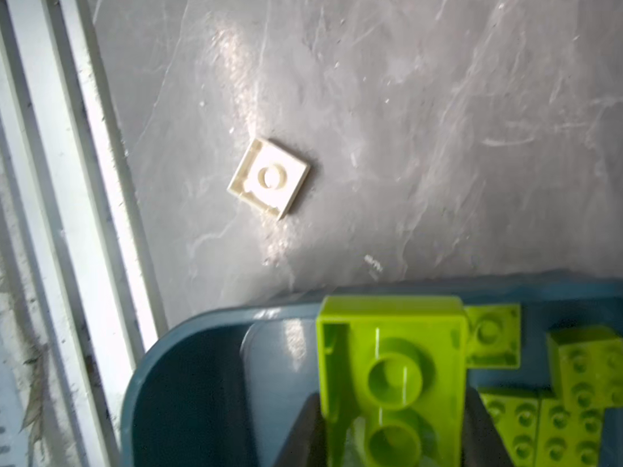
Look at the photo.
the spot at pixel column 262, row 368 range from camera (cm): 23.2
the spot at pixel column 136, row 172 range from camera (cm): 23.7
the spot at pixel column 463, row 136 range from camera (cm): 18.9
the spot at pixel column 525, row 268 range from camera (cm): 19.1
the spot at pixel column 43, row 272 range from camera (cm): 25.6
